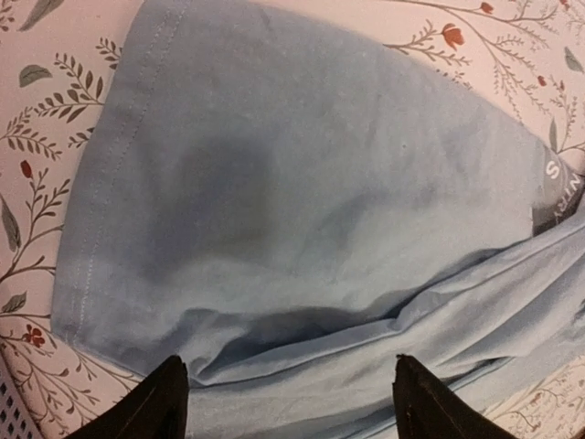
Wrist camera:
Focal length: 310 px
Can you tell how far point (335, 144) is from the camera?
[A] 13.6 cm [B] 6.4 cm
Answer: A
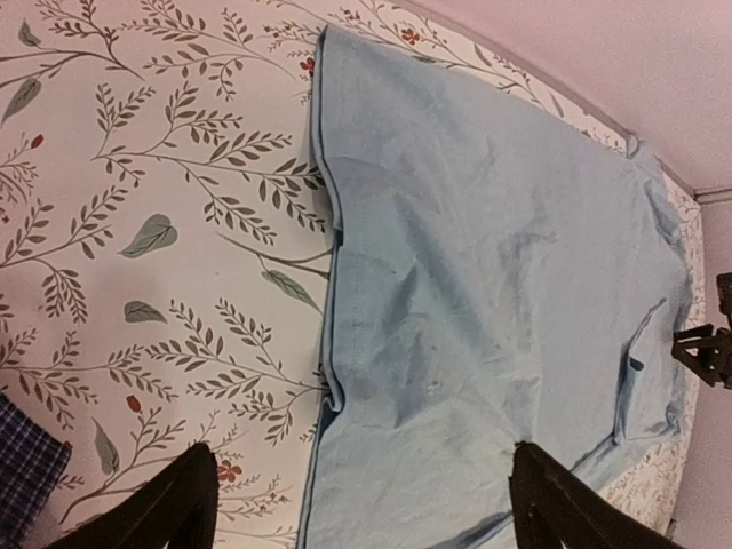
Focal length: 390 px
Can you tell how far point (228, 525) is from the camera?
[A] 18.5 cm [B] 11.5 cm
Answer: A
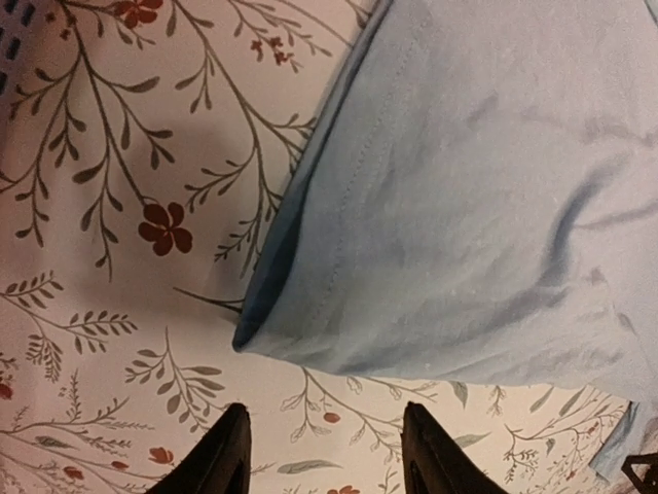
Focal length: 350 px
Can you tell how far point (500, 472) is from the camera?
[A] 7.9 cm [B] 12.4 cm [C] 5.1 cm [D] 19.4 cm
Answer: D
